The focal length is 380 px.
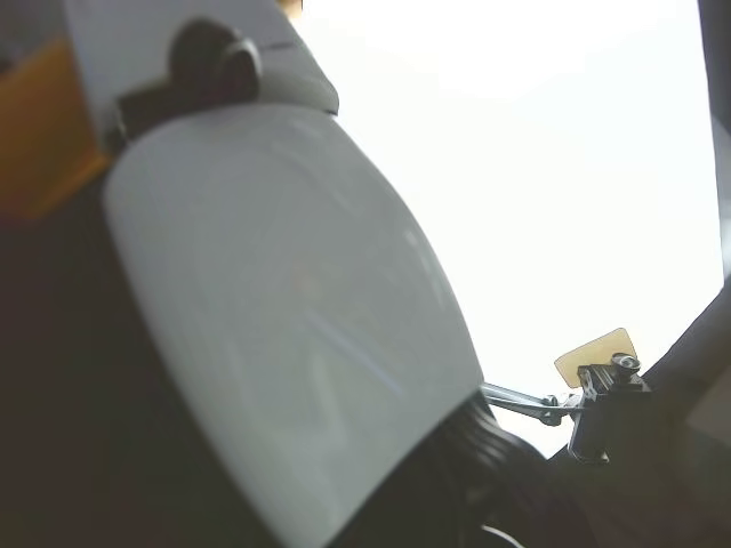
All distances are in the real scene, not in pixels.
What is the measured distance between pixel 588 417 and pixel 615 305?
0.769ft

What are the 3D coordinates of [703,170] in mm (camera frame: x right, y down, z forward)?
(422, -179, 481)

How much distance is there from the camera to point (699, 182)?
48.4 centimetres

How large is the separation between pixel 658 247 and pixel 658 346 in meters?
0.16

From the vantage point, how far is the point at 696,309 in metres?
0.58

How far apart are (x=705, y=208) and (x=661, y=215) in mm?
98

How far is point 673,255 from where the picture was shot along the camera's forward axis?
1.678 feet

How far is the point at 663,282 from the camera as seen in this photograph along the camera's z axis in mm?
520

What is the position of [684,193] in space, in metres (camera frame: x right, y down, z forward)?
(0.398, -0.148, 0.480)

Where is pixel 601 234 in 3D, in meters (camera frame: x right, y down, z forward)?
(0.251, -0.082, 0.423)

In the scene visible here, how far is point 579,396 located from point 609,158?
255 mm

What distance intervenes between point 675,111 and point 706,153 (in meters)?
0.10

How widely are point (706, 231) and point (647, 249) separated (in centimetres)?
13.6

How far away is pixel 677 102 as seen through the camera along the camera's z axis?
41.8 centimetres

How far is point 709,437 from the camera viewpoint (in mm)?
1461

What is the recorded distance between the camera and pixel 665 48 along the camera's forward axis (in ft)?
1.25

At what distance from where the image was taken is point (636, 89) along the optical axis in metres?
0.38

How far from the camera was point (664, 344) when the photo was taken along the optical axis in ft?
1.85
